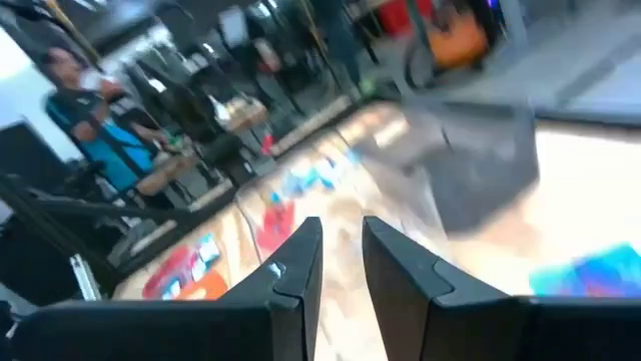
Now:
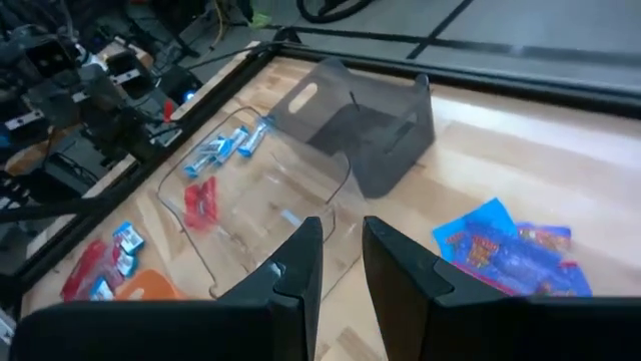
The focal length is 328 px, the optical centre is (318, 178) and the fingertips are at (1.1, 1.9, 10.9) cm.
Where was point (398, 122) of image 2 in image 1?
[491, 155]
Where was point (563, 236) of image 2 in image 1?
out of view
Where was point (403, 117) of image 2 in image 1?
[498, 151]
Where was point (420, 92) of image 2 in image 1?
[520, 124]
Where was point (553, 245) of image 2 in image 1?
out of view
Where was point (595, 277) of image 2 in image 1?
out of view
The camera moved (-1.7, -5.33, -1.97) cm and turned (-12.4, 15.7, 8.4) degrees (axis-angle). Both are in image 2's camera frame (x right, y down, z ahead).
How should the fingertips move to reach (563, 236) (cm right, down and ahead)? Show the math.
Same point in image 1: out of view, so can't triangulate
Depth by eye ≈ 25.4 cm
Right of the camera ≈ 19.3 cm
Down from the camera ≈ 4.5 cm
Offset = (right, down, depth) - fingertips = (19.3, 4.5, 25.4) - (1.1, 1.9, 10.9) = (18.2, 2.6, 14.5) cm
Is that point where the fingertips would close? no
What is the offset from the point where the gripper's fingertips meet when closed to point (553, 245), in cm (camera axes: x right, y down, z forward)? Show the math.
Same point in image 1: out of view, so can't triangulate
Depth by eye ≈ 25.0 cm
Right of the camera ≈ 18.2 cm
Down from the camera ≈ 5.1 cm
Offset = (right, down, depth) - fingertips = (18.2, 5.1, 25.0) - (1.1, 1.9, 10.9) = (17.1, 3.2, 14.1) cm
Is that point where the fingertips would close? no
